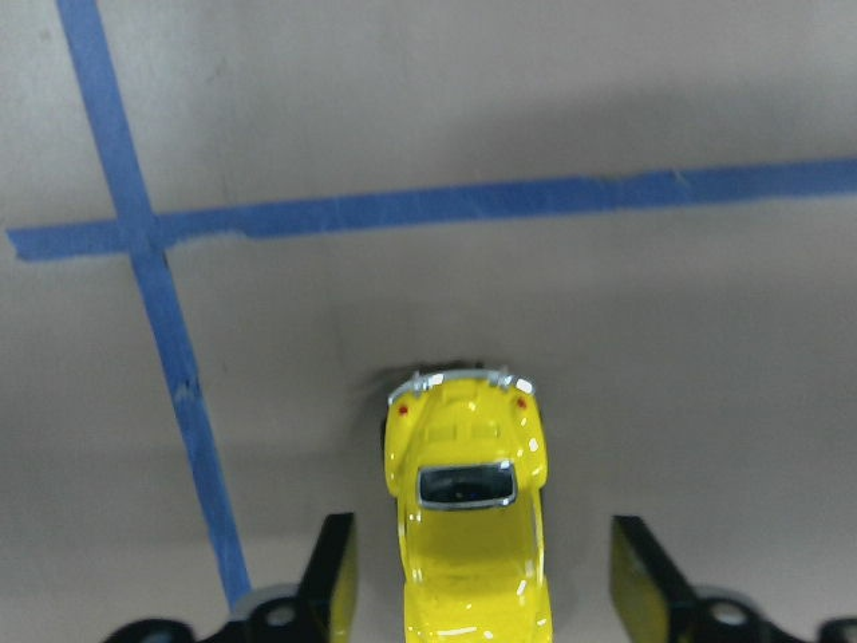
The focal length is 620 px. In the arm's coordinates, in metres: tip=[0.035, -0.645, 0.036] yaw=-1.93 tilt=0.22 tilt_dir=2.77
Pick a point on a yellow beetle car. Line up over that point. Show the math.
Yellow beetle car: at (465, 458)
Spot straight below the gripper: (480, 543)
Error right in the picture ≈ -0.004 m
Error up in the picture ≈ 0.021 m
Picture right, in the arm's axes = (cos(yaw), sin(yaw)) = (cos(-1.93), sin(-1.93)) = (-0.352, -0.936)
Picture up, in the arm's axes = (-sin(yaw), cos(yaw)) = (0.936, -0.352)
Move = error right · picture right + error up · picture up = -0.004 · (-0.352, -0.936) + 0.021 · (0.936, -0.352) = (0.021, -0.004) m
Target = tip + move = (0.035, -0.645) + (0.021, -0.004) = (0.056, -0.649) m
Length of the move = √(0.021² + (-0.004)²) = 0.021 m
Lined up before moving (within 0.02 m)? 0.021 ≥ 0.02, so no
